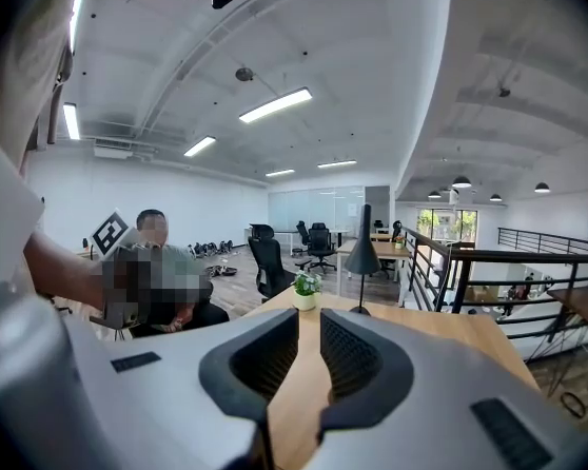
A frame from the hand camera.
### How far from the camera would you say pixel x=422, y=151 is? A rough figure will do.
159 centimeters

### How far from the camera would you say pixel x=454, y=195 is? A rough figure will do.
79 centimeters

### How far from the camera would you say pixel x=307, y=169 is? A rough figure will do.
573 centimeters

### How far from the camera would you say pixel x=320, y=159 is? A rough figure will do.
517 centimeters

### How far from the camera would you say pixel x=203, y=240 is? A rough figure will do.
499 centimeters

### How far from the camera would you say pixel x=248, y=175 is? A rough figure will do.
593 centimeters

